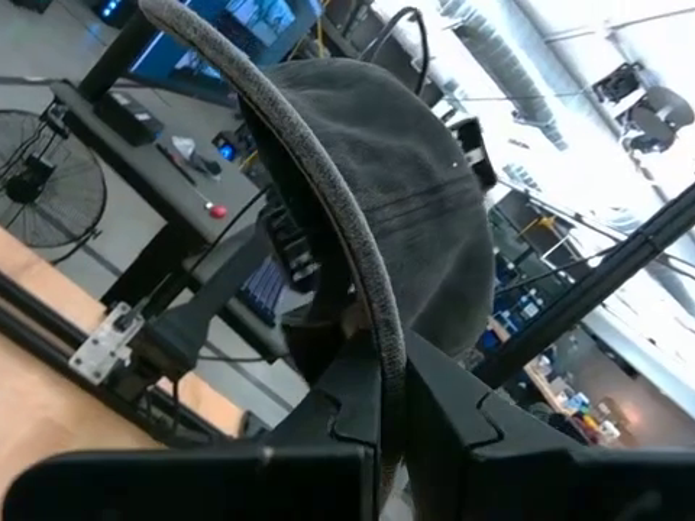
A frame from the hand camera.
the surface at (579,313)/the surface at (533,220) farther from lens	the surface at (533,220)
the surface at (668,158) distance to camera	12.8ft
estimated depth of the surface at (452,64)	15.5ft
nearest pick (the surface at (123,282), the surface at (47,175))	the surface at (123,282)
